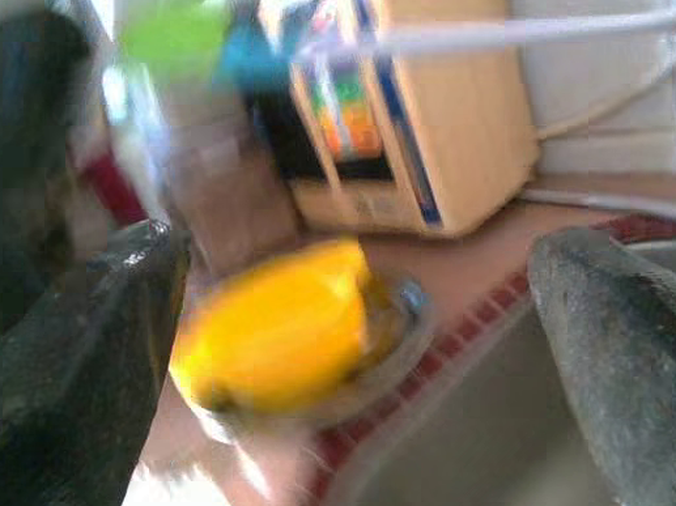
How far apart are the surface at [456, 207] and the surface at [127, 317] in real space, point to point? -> about 357 millimeters
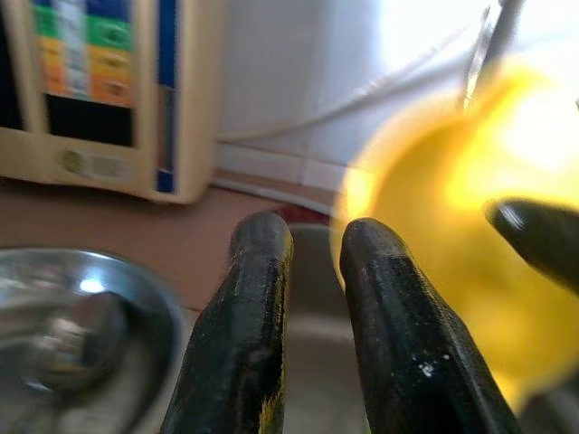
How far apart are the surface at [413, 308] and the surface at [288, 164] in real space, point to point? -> about 418 millimeters
